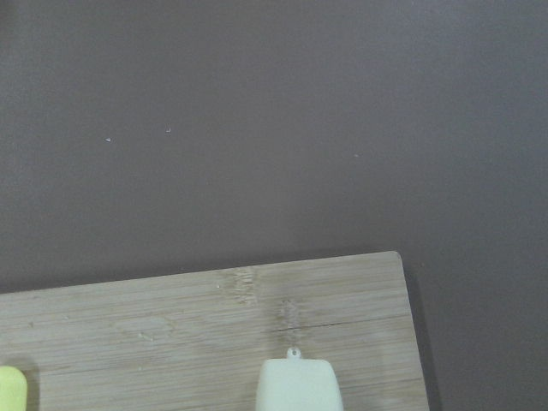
<question>Camera-to-surface at (222, 253) range?
A. 4 in
B. 19 in
C. 9 in
D. 38 in</question>
<answer>C. 9 in</answer>
<question>What is the Euclidean distance between the surface at (284, 366) and the surface at (222, 253)?
A. 5 in
B. 3 in</question>
<answer>B. 3 in</answer>
<question>Does the surface at (282, 347) appear closer to the camera than the surface at (199, 176) in this picture?
A. No
B. Yes</question>
<answer>B. Yes</answer>
<question>Tell me how far into the scene the surface at (115, 80) sits, measured from the camera.
A. 29 in
B. 10 in
C. 17 in</question>
<answer>B. 10 in</answer>
